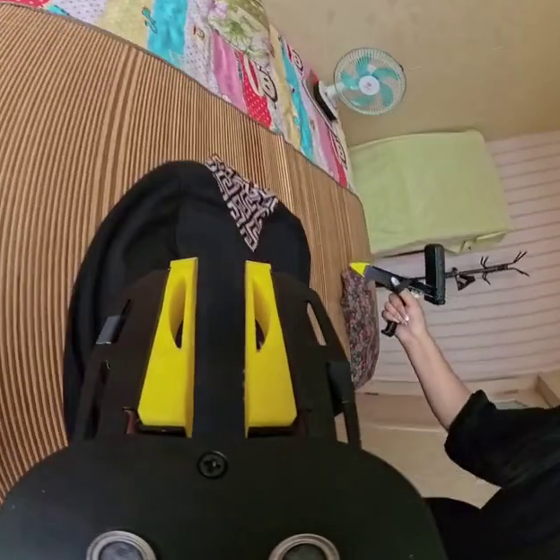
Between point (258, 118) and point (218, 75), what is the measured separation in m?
0.16

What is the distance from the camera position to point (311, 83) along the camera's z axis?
112.6 cm

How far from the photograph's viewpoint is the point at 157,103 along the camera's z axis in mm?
339

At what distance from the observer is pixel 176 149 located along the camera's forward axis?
0.38m

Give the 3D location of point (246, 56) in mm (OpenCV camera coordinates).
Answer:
(-73, -748, 643)

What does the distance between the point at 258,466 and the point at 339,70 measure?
1.49 meters

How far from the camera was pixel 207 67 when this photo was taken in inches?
18.73

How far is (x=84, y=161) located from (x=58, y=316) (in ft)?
0.68

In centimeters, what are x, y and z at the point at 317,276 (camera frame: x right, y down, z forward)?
(11.4, -0.9, 77.2)

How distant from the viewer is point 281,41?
905 millimetres

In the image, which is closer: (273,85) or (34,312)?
(34,312)

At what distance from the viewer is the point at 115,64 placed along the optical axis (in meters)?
0.26

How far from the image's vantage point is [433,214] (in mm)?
1894

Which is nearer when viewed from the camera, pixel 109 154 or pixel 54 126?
pixel 54 126

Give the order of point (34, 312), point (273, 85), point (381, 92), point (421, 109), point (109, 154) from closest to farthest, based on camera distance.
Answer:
point (34, 312), point (109, 154), point (273, 85), point (381, 92), point (421, 109)

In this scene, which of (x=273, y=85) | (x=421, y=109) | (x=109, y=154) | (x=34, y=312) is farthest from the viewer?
(x=421, y=109)

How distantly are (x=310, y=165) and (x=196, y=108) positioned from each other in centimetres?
52.8

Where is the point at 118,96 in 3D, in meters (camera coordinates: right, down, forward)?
(-0.240, -0.293, 0.275)

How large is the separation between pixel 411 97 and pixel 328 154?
113.6cm

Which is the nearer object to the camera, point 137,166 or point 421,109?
point 137,166

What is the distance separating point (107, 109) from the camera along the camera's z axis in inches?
10.24

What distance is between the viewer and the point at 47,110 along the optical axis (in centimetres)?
18.3

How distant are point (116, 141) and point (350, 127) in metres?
2.02
